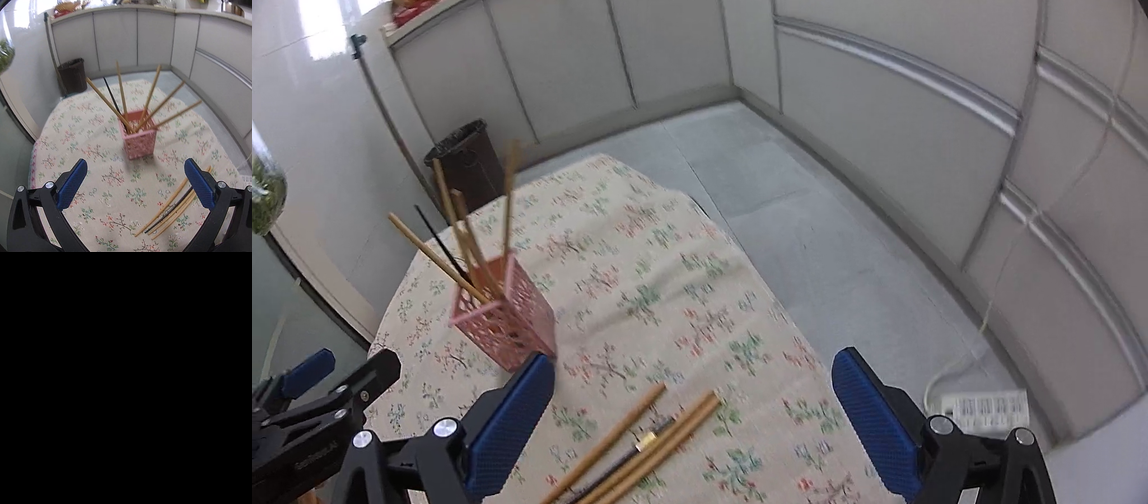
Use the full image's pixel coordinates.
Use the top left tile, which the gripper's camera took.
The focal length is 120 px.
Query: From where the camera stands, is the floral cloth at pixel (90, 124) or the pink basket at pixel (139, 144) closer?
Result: the pink basket
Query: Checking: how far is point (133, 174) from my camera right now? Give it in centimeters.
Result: 27.8 cm
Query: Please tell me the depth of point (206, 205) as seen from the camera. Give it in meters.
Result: 0.053 m
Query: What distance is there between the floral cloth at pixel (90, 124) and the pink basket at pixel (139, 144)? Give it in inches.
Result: 8.1 in
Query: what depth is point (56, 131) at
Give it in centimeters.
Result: 38.8 cm
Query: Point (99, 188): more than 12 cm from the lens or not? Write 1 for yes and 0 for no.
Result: 1
